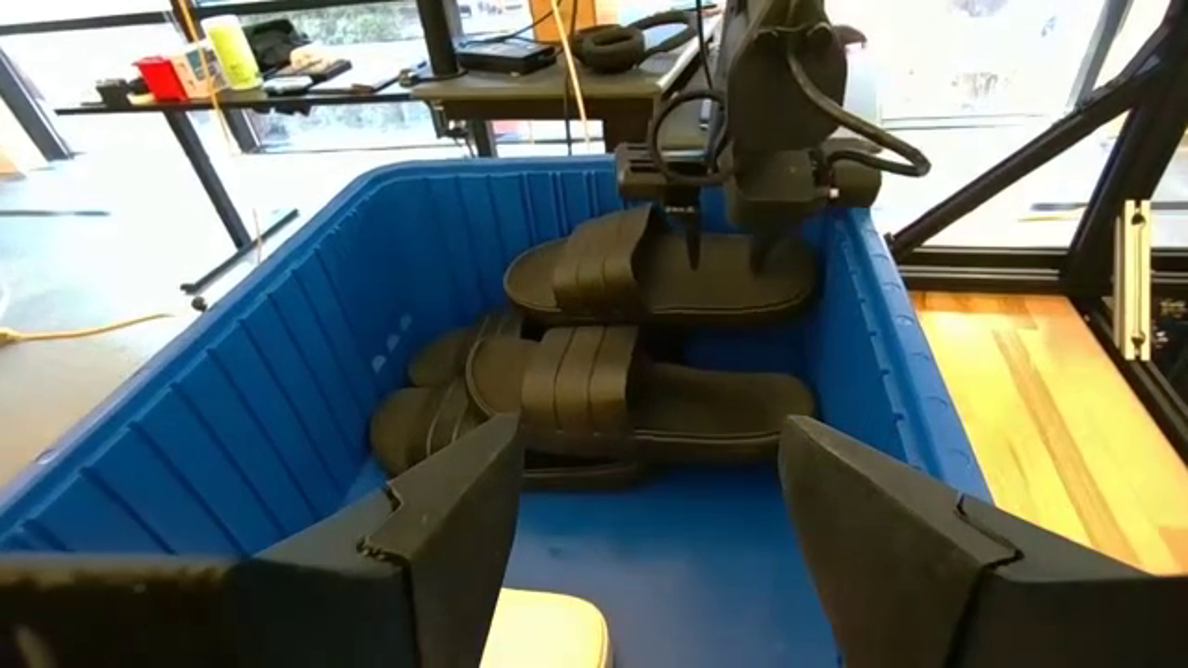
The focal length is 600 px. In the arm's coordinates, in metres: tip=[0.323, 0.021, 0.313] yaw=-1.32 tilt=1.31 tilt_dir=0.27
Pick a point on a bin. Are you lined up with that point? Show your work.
Bin: pixel (641, 492)
Spot straight below the gripper: below the picture
Offset right in the picture ≈ -0.002 m
Offset up in the picture ≈ 0.244 m
Picture right, in the arm's axes = (cos(yaw), sin(yaw)) = (cos(-1.32), sin(-1.32)) = (0.248, -0.969)
Picture up, in the arm's axes = (-sin(yaw), cos(yaw)) = (0.969, 0.248)
Move = offset right × picture right + offset up × picture up = -0.002 × (0.248, -0.969) + 0.244 × (0.969, 0.248) = (0.236, 0.062) m
Target = tip + move = (0.323, 0.021) + (0.236, 0.062) = (0.559, 0.083) m
Length of the move = √(0.236² + 0.062²) = 0.244 m
Lined up (within 0.02 m)? 0.244 ≥ 0.02, so no
